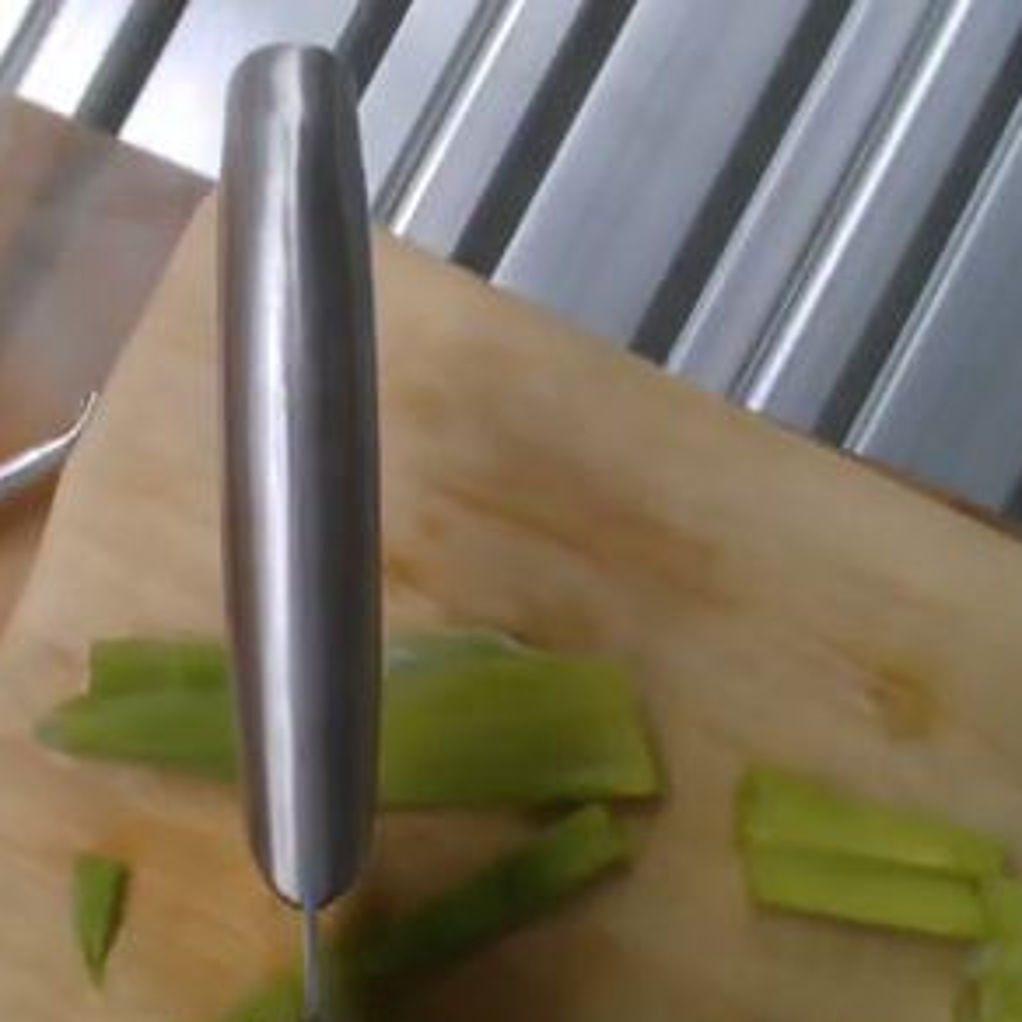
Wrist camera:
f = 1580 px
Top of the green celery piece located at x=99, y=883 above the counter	2 centimeters.
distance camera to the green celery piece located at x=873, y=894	28 centimeters.
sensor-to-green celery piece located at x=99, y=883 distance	29 centimeters.
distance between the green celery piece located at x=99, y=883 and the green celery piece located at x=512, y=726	8 centimeters.
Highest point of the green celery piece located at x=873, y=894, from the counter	3 centimeters.
